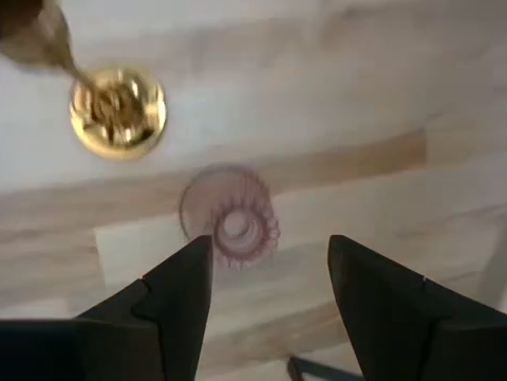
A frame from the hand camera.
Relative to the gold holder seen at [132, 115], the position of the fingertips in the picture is lower.
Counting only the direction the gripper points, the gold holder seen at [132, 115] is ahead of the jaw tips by 142 mm.
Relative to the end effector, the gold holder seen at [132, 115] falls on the left.
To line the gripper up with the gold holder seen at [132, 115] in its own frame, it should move 86 mm left and 26 mm up.
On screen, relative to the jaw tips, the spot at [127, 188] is higher.
